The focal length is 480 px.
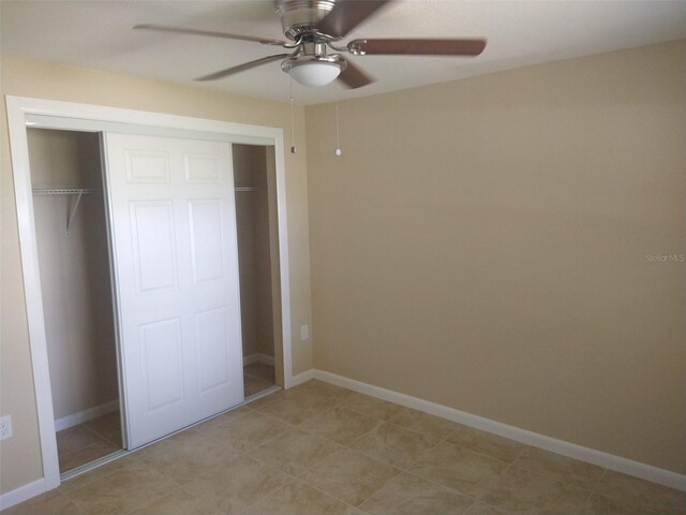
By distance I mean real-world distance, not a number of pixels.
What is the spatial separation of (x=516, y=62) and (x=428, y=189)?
0.97 m

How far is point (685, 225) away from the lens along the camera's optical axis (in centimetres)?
245

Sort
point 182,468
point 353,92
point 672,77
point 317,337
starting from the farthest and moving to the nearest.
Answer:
point 317,337, point 353,92, point 182,468, point 672,77

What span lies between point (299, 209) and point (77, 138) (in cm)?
170

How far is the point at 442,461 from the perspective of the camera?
115 inches

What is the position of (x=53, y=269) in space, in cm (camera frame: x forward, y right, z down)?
(333, -202, 9)

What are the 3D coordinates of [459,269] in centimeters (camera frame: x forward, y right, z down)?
(328, 80, 8)

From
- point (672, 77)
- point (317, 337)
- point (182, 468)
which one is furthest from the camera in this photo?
point (317, 337)

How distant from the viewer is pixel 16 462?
2.56 metres

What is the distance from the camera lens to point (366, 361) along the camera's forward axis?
12.8ft

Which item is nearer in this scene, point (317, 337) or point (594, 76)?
point (594, 76)

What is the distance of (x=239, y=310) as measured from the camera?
3.77m

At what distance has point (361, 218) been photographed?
12.4 feet

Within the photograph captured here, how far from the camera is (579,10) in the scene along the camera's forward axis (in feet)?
6.41

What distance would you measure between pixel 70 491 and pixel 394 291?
2.40 m

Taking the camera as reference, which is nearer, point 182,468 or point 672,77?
point 672,77

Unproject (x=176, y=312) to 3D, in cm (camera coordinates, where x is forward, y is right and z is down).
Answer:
(331, -115, 38)

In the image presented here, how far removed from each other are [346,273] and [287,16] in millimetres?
2438

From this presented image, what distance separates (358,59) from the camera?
8.41 feet

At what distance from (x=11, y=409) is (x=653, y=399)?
346 cm

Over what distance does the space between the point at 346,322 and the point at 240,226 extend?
4.54ft

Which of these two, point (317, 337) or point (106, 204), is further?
point (317, 337)

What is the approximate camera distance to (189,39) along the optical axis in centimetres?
221
